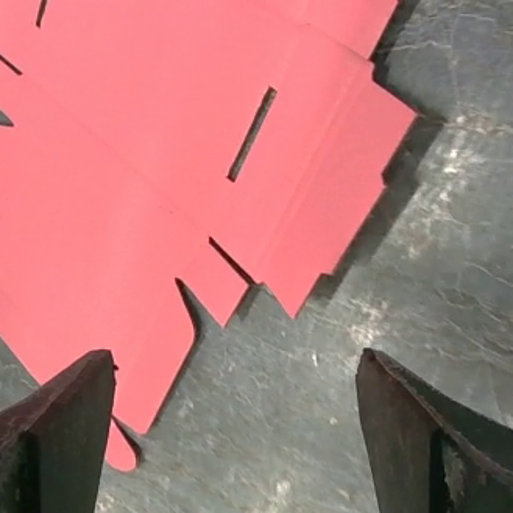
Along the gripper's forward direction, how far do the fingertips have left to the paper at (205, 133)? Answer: 10.2 centimetres
